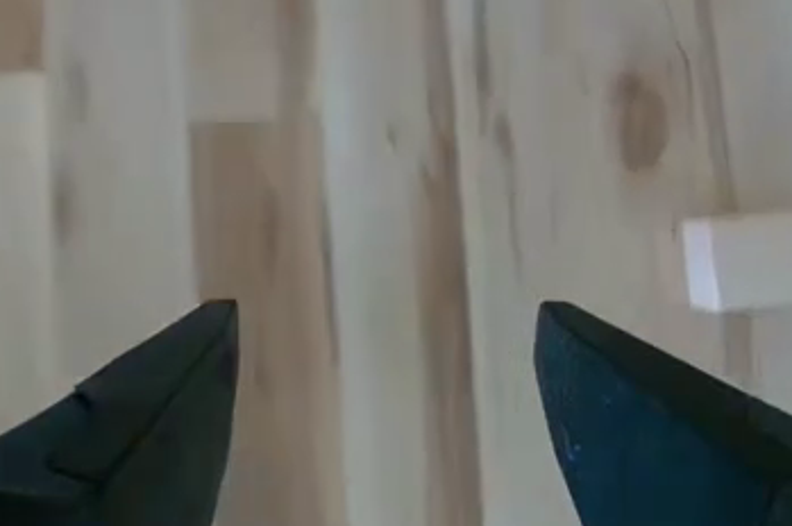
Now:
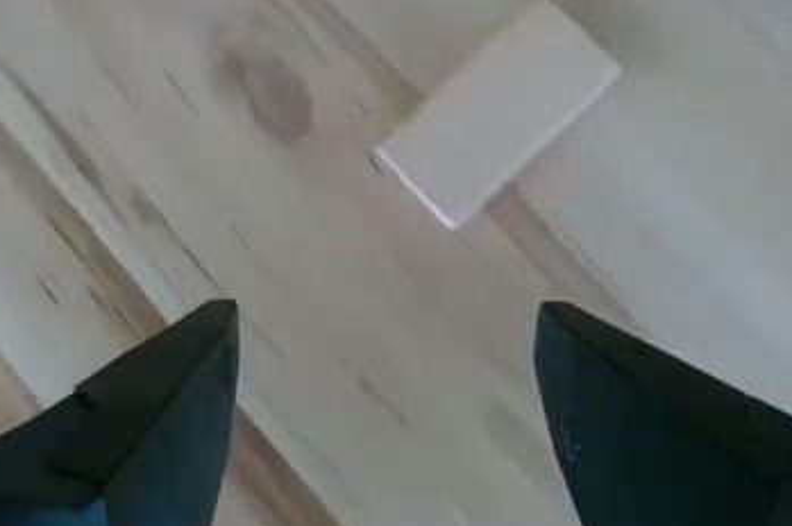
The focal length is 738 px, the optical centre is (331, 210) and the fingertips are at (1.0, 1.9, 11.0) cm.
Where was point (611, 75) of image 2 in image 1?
out of view
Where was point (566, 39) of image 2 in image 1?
out of view
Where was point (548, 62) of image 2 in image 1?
out of view
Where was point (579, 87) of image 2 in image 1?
out of view
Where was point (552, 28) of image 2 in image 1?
out of view
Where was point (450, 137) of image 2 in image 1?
[739, 252]
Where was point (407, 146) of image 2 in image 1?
[705, 235]
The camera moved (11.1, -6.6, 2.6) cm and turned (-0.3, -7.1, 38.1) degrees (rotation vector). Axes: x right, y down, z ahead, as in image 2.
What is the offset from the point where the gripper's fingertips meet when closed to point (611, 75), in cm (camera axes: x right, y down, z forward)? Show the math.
In image 1: out of view, so can't triangulate
Depth by eye ≈ 19.0 cm
Right of the camera = (x - centre x) × depth / focal length = (611 - 331) × 19.0 / 738 = 7.2 cm
Down from the camera = (y - centre y) × depth / focal length = (75 - 210) × 19.0 / 738 = -3.5 cm
From the fingertips = (right, down, depth) - fingertips = (7.2, -3.5, 19.0) - (1.0, 1.9, 11.0) = (6.2, -5.4, 8.0) cm
Would closing now pinch that exact spot? no
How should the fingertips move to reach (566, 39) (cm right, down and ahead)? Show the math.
In image 1: out of view, so can't triangulate
Depth by eye ≈ 19.2 cm
Right of the camera = (x - centre x) × depth / focal length = (566 - 331) × 19.2 / 738 = 6.1 cm
Down from the camera = (y - centre y) × depth / focal length = (39 - 210) × 19.2 / 738 = -4.4 cm
From the fingertips = (right, down, depth) - fingertips = (6.1, -4.4, 19.2) - (1.0, 1.9, 11.0) = (5.1, -6.3, 8.2) cm
Would closing now pinch that exact spot? no
